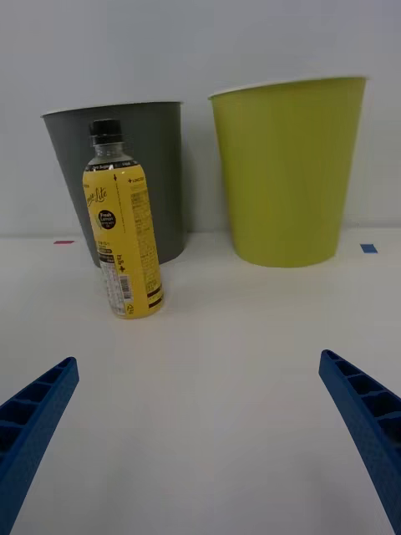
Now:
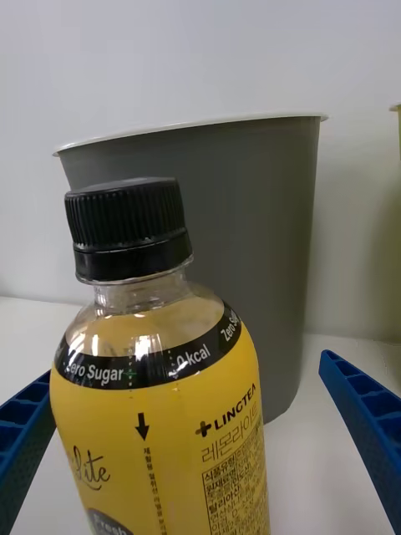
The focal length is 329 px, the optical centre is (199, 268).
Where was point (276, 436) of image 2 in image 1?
[168, 265]
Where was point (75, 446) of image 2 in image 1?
[96, 188]
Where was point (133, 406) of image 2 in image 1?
[112, 172]
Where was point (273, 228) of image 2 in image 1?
[157, 154]
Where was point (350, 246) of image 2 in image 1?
[209, 177]
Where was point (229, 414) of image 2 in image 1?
[136, 179]
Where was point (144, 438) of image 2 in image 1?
[115, 180]
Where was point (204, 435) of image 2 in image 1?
[130, 182]
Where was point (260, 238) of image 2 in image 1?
[151, 158]
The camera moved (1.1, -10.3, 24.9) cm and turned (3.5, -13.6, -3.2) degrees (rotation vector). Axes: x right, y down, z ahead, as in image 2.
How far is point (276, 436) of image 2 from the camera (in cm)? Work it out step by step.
Same point in image 1: (168, 265)
Lens distortion: small
With the camera's turn undone = (168, 265) rotated by (-3.5, 13.6, 3.2) degrees = (246, 286)
Parallax in y = 286 - 436 = -150 px
Pixels from centre = 286 - 268 = 18 px
Depth = (focal length * move down - pixels from centre * move ahead) / parallax = (329 * (-10.3) - 18 * 24.9) / (-150) = (-3388.7 - 448.2) / (-150) = -3836.9 / (-150) = 25.6 cm
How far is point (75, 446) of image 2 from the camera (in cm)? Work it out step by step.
Same point in image 1: (96, 188)
Lens distortion: small
With the camera's turn undone = (96, 188) rotated by (-3.5, 13.6, 3.2) degrees = (182, 209)
Parallax in y = 209 - 446 = -237 px
Pixels from centre = 209 - 268 = -59 px
Depth = (focal length * move down - pixels from centre * move ahead) / parallax = (329 * (-10.3) - (-59) * 24.9) / (-237) = (-3388.7 - (-1469.1)) / (-237) = -1919.6 / (-237) = 8.1 cm
